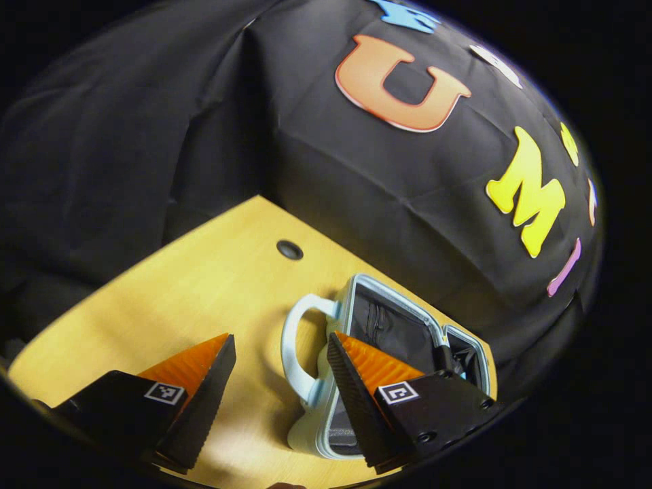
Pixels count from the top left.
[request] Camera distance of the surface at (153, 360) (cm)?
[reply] approx. 12.5 centimeters
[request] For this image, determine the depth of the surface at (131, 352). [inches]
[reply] approx. 4.5 inches
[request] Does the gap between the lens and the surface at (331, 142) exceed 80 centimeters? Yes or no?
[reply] no
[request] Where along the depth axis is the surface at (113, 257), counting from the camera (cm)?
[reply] approx. 34.2 centimeters
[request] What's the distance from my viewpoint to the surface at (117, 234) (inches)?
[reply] approx. 12.9 inches
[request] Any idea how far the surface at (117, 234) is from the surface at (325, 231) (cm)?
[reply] approx. 50.6 centimeters
